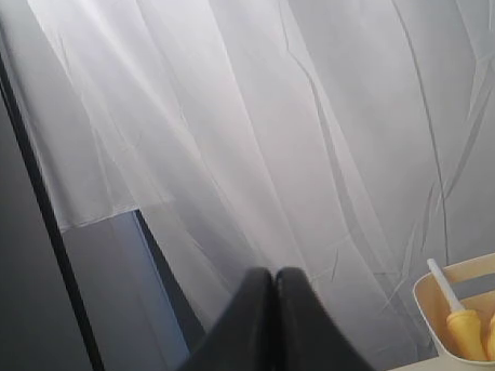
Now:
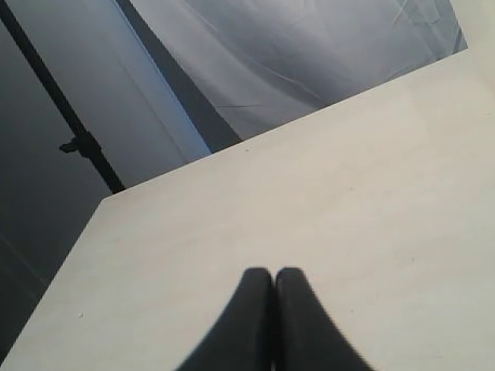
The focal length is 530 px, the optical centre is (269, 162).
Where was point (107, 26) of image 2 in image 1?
[138, 271]
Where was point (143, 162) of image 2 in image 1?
out of view
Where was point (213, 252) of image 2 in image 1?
out of view
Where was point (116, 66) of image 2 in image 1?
[137, 304]
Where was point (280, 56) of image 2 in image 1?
hidden
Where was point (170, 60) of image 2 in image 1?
[186, 305]
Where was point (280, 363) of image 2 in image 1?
on the gripper
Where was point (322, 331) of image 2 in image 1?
on the gripper
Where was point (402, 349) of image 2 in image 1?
out of view
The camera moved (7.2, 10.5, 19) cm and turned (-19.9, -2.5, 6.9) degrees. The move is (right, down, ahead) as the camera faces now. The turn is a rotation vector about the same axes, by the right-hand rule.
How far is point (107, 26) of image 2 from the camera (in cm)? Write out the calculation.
In image 1: (138, 271)
Lens distortion: small
Without the rotation = (138, 271) rotated by (19.9, 2.5, -6.9) degrees = (167, 98)
Disparity in y = 98 - 26 = 72 px
Pixels from centre = 98 - 162 = -64 px
Depth = (focal length * move down - pixels from centre * move ahead) / disparity = (530 * 10.5 - (-64) * 19) / 72 = (5565 - (-1216)) / 72 = 6781 / 72 = 94.2 cm
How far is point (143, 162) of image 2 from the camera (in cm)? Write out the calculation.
In image 1: out of view, so can't triangulate
Depth ≈ 112.6 cm
